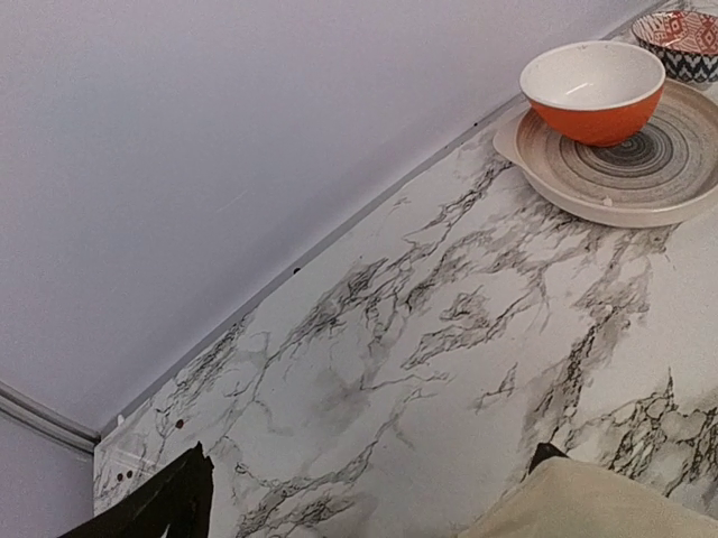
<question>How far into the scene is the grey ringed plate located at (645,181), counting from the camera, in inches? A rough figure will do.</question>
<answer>8 inches, roughly.</answer>
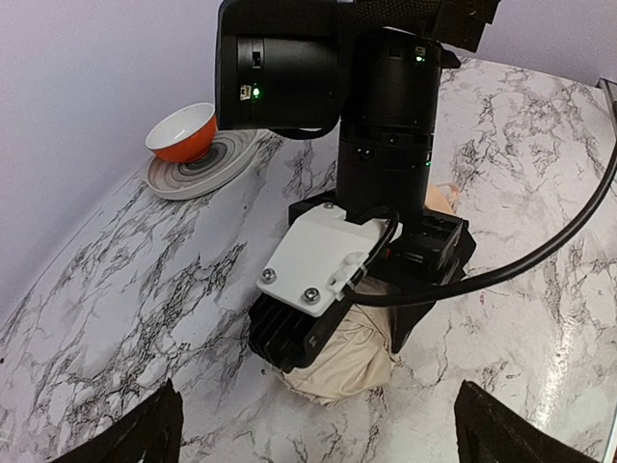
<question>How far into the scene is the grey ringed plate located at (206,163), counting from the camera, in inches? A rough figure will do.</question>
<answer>18 inches, roughly.</answer>
